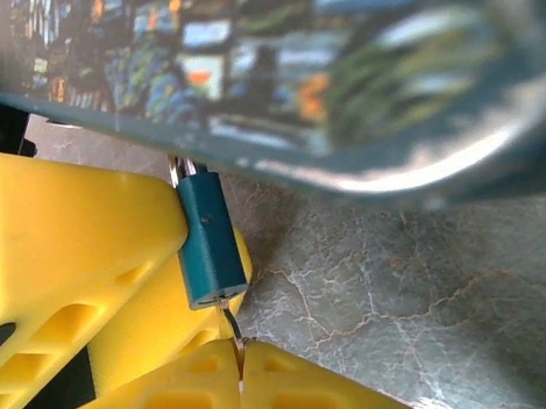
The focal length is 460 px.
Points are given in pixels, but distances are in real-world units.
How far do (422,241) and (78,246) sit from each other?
0.07 metres

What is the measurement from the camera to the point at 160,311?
0.412 feet

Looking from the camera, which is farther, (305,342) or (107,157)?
(107,157)

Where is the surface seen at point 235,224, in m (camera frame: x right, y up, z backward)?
(-0.013, -0.007, -0.158)

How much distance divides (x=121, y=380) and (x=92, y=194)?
0.07 m

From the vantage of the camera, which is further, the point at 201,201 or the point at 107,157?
the point at 107,157

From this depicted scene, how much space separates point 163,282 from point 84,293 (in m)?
0.05

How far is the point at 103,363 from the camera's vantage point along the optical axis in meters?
0.13

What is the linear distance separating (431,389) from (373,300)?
0.92 inches

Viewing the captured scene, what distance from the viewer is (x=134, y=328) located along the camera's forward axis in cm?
12.8

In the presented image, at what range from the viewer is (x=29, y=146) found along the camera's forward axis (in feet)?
0.56

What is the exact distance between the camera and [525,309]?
0.293ft

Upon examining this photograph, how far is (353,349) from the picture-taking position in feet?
0.40

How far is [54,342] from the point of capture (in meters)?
0.08

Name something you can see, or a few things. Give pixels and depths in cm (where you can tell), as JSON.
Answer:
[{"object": "key", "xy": [235, 329]}, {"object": "padlock", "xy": [212, 246], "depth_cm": 9.0}]

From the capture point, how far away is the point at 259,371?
3.07 inches

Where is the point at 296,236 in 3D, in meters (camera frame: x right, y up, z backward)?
(0.007, -0.009, -0.136)

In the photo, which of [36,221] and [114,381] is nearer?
[36,221]
